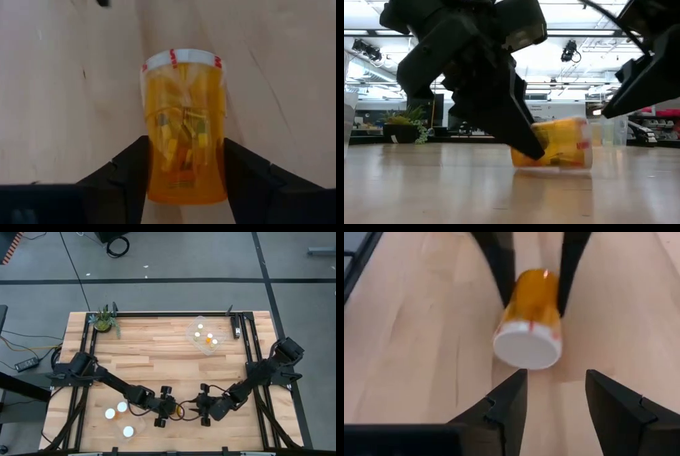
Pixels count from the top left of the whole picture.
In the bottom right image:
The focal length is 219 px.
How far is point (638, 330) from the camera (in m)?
0.181
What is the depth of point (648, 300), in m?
0.198
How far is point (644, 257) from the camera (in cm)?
23.0
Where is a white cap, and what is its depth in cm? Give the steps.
Position in the image: (526, 349)
Edge pixels: (493, 341), (561, 349)
Apparent span = sqrt((561 - 493)^2 + (349 - 341)^2) = 68 px
Physical span ≈ 4.2 cm
Depth = focal length * physical span / apparent span = 219 * 4.2 / 68 = 13.5 cm
